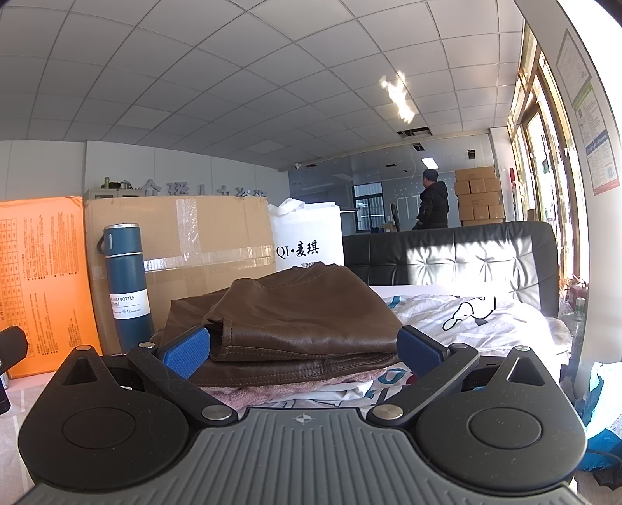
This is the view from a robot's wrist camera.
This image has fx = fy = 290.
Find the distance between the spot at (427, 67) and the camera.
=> ~7.7 feet
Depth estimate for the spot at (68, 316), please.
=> ~1.2 feet
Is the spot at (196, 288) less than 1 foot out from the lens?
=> nope
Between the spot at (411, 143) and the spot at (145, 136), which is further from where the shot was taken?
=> the spot at (411, 143)
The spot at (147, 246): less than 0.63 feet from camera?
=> nope
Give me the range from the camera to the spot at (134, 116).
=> ~9.1 feet
